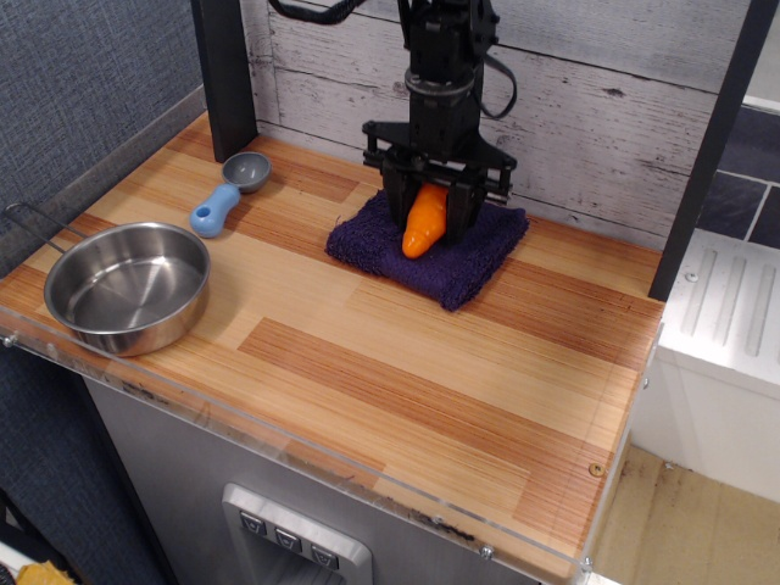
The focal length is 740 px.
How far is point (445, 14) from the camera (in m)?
0.413
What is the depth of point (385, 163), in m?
0.474
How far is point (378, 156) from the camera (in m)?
0.485
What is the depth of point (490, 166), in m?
0.444
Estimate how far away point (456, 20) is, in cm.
40.6
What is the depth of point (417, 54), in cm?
41.7
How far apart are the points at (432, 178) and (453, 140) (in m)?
0.035
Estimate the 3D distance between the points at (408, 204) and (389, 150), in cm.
4.3
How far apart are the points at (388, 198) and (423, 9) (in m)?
0.120
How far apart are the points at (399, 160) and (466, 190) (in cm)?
5.1
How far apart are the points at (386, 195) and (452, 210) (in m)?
0.048
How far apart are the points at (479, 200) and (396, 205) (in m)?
0.056
